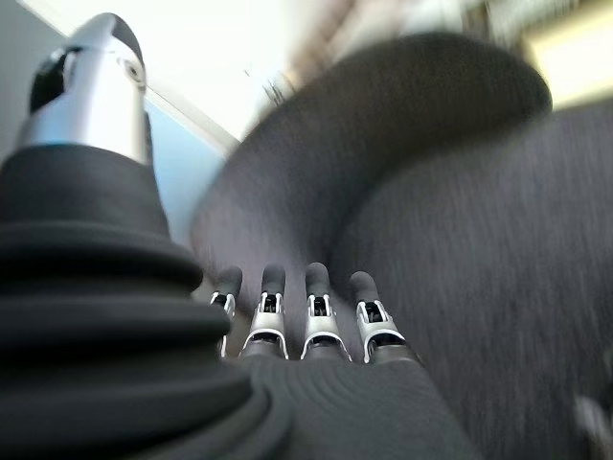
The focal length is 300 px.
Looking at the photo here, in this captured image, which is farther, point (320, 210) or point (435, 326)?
point (320, 210)

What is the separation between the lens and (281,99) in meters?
0.74

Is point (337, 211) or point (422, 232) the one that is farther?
point (337, 211)

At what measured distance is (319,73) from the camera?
2.289 ft

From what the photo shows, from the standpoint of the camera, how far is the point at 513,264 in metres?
0.37

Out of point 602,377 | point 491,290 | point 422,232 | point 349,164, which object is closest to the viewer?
point 602,377

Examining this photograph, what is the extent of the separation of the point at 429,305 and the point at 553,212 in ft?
0.60

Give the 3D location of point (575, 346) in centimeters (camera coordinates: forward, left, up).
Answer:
(28.6, -26.8, -12.3)

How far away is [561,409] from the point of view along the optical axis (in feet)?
0.88

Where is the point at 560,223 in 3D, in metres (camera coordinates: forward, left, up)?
(0.352, -0.314, -0.011)

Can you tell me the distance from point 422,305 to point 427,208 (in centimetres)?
18.8

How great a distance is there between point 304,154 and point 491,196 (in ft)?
1.27

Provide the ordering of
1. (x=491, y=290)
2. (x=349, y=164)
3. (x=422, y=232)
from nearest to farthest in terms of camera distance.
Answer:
(x=491, y=290) → (x=422, y=232) → (x=349, y=164)

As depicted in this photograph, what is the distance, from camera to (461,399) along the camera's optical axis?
1.076 feet

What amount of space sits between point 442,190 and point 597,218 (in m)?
0.23

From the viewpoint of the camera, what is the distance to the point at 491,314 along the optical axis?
35.4cm

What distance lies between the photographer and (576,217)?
1.128 ft

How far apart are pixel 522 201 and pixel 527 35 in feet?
3.18

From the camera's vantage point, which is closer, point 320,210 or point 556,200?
point 556,200

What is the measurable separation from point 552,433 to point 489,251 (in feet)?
0.65

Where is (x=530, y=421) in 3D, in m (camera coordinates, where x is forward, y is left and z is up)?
(0.277, -0.219, -0.186)

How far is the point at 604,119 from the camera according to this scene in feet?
1.25

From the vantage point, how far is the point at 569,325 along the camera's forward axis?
296 millimetres
